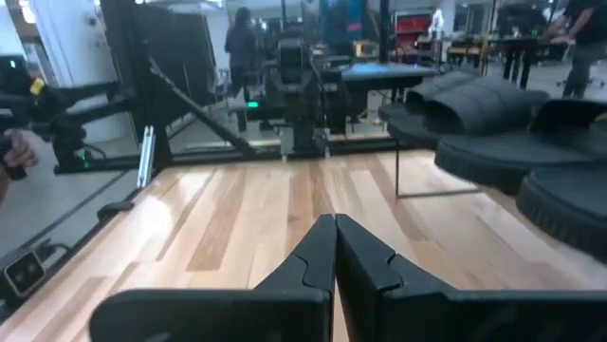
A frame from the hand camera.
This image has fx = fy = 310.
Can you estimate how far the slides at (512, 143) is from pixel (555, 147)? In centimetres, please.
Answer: ~3.1 cm
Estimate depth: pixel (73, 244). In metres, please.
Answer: Estimated at 0.482 m.
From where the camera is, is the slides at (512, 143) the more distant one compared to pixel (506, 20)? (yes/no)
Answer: no
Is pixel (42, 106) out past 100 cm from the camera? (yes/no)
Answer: no
